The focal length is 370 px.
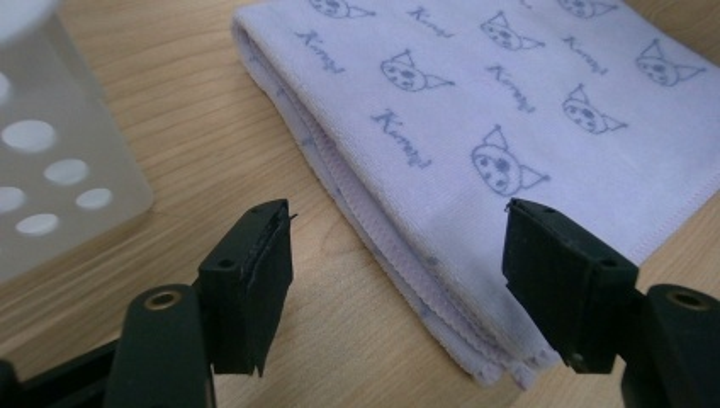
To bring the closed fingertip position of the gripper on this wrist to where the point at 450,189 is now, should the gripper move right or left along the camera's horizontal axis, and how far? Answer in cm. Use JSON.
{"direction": "right", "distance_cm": 2.1}

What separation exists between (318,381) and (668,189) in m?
0.15

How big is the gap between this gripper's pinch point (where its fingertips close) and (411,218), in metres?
0.008

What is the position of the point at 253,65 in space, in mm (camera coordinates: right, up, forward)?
(-48, 62, 165)

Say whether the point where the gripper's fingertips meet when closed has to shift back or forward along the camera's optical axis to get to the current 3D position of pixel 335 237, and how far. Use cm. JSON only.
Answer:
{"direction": "forward", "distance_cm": 2.5}

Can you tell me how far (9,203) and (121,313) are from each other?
0.04 m

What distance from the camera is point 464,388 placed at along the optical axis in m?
0.12

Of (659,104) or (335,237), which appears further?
(659,104)

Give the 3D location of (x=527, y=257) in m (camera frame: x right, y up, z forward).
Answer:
(0.039, -0.012, 0.085)

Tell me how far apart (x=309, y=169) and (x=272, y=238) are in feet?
0.24

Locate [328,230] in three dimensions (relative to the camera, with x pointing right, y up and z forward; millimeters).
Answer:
(-12, -10, 140)

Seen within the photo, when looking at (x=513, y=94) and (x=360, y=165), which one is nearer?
(x=360, y=165)

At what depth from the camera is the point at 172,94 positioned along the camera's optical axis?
161 millimetres

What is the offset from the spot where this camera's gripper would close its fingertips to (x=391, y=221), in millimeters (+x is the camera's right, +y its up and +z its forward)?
(1, 2, 11)

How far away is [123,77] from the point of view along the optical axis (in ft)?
0.53

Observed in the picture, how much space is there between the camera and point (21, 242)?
10.5 centimetres

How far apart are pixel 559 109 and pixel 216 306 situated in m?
0.15

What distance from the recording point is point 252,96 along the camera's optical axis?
16.7cm

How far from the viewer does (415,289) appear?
0.12 meters

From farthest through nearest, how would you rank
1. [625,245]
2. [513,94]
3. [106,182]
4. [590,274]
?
[513,94], [625,245], [106,182], [590,274]

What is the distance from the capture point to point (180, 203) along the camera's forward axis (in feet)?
0.45

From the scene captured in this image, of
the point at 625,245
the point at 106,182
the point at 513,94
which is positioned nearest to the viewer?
the point at 106,182

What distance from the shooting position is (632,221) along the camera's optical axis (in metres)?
0.14

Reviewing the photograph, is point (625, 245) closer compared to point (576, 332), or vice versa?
point (576, 332)

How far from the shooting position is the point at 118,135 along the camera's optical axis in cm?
10.1

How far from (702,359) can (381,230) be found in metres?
0.09
